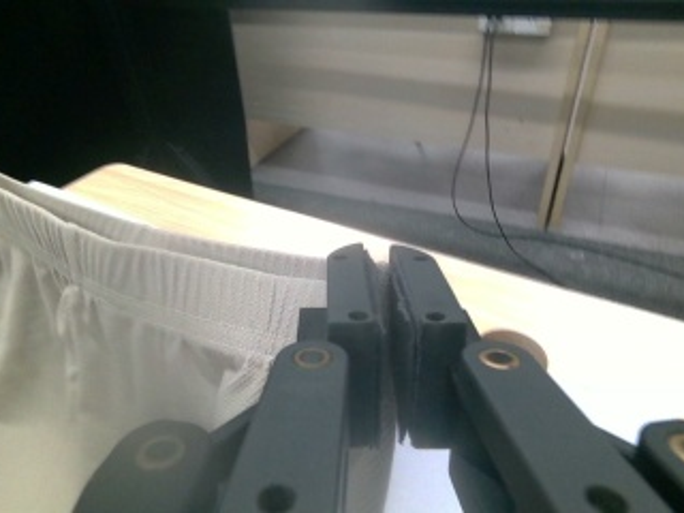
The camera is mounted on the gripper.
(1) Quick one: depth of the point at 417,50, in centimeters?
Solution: About 132.7 centimeters.
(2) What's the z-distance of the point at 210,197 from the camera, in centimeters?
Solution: About 51.3 centimeters.
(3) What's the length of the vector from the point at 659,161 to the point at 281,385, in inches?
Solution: About 57.7 inches.
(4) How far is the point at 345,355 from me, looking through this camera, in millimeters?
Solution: About 69 millimeters.
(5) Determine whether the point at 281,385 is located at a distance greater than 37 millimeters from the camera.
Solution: Yes.
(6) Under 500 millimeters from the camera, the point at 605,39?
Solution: No.
